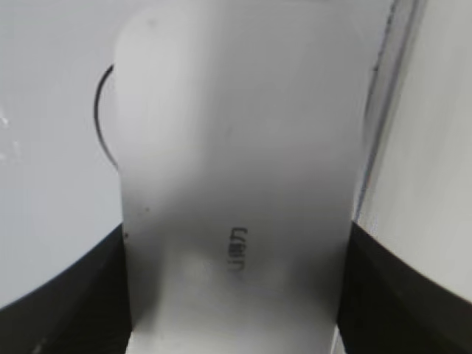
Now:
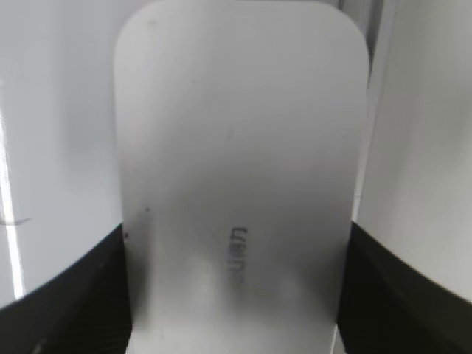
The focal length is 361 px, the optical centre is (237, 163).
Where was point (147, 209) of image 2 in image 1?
moved
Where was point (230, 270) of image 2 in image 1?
moved
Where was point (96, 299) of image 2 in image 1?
on the gripper
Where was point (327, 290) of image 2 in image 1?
moved
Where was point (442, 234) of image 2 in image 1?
[421, 243]
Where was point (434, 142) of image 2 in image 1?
[418, 181]
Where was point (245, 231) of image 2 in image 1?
moved
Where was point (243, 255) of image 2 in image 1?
moved
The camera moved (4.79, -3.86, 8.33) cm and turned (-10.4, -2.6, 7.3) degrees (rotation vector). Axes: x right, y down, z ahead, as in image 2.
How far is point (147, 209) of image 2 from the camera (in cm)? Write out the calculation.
In image 1: it moved, so can't triangulate
Estimated depth ~ 9.1 cm
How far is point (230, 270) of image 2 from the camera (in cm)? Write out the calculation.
In image 1: it moved, so can't triangulate
Estimated depth ~ 9.6 cm
